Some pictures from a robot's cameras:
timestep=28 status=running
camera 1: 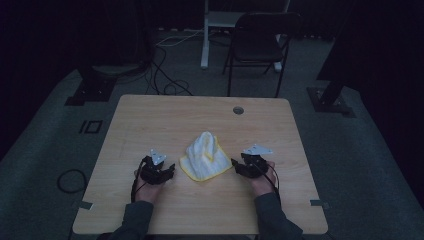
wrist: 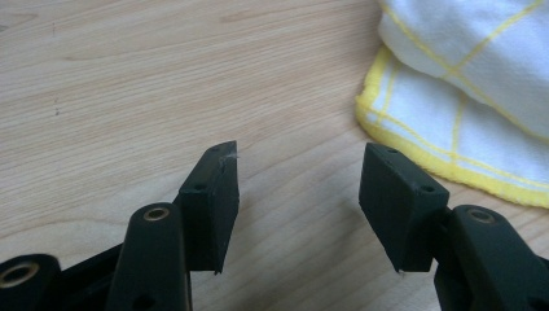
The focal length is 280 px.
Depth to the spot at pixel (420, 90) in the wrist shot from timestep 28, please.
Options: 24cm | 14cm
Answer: 14cm
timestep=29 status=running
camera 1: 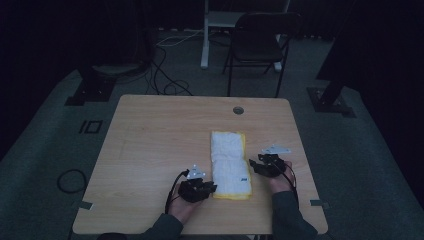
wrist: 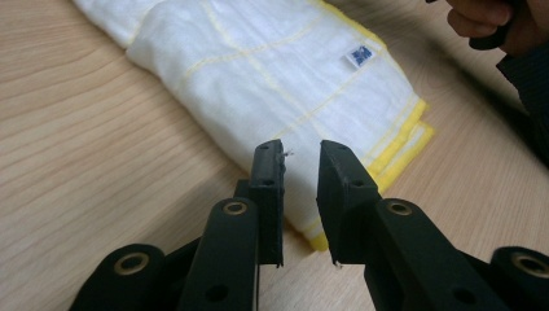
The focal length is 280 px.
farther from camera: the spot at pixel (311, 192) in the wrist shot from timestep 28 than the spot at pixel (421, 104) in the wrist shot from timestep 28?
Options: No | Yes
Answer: No
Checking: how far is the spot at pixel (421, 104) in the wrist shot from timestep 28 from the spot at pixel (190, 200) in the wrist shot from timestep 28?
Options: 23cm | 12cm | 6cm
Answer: 12cm
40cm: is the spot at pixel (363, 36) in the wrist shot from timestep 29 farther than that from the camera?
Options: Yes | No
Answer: No
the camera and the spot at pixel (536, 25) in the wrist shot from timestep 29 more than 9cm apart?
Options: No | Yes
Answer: Yes
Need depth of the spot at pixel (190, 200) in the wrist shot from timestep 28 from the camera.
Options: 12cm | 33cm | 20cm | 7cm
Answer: 7cm
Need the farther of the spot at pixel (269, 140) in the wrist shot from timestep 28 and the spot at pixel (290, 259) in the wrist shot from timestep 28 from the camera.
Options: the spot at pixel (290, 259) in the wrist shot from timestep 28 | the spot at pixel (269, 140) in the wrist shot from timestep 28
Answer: the spot at pixel (269, 140) in the wrist shot from timestep 28
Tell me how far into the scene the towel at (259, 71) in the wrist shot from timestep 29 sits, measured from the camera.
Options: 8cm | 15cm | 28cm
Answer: 15cm
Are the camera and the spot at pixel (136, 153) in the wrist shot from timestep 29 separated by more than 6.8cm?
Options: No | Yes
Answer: Yes
